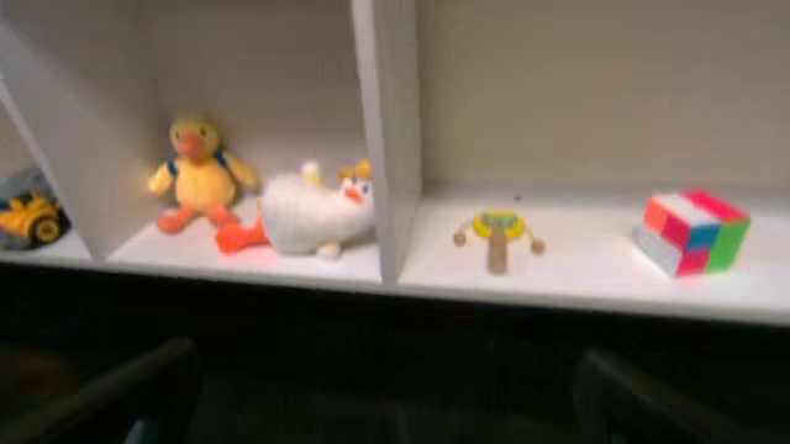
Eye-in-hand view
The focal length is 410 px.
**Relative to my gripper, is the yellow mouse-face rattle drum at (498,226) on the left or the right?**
Right.

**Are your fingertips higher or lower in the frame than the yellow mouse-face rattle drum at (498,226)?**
Lower.

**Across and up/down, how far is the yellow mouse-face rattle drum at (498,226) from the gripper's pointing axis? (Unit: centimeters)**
Right 9.8 centimeters / down 11.5 centimeters.

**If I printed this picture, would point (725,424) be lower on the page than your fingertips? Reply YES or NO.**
YES.

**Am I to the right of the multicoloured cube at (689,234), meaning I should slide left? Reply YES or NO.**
NO.

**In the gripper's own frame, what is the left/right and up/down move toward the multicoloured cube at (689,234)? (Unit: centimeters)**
Right 22.4 centimeters / down 7.9 centimeters.

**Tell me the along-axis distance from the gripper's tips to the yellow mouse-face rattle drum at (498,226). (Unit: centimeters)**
About 27.9 centimeters.

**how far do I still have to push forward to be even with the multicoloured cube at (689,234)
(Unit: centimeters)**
About 20.0 centimeters.

